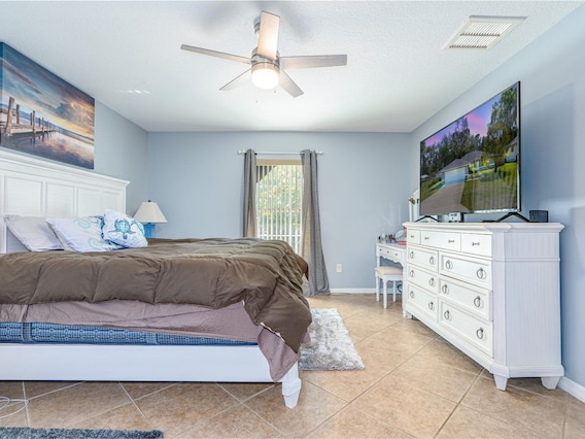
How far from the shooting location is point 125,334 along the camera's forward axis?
1.61m

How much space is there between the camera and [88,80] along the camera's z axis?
281 cm

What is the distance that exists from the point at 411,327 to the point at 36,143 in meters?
3.81

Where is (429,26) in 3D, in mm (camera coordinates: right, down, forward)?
(947, -1332, 2035)

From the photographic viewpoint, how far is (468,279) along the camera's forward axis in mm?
2072

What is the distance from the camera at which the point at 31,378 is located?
1.62 m

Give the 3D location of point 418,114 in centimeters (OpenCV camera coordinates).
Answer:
(159, -132, 373)

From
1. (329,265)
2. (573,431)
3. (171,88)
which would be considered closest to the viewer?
(573,431)

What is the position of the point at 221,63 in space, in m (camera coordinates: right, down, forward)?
(-0.60, -1.32, 2.48)

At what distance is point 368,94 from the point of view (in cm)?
310

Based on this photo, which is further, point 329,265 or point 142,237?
point 329,265

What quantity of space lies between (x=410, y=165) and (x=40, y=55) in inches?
172

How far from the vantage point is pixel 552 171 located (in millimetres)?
1995

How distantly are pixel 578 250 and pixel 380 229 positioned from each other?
2.67 meters

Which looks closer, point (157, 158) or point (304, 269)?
point (304, 269)

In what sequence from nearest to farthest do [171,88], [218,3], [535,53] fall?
[218,3] → [535,53] → [171,88]

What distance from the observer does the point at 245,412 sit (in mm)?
1559

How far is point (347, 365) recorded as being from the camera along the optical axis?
6.80ft

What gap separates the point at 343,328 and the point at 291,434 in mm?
1502

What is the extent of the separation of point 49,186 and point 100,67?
3.74ft

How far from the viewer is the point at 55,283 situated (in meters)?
1.52

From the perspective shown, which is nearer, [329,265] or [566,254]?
[566,254]

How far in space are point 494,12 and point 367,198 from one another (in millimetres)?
2736
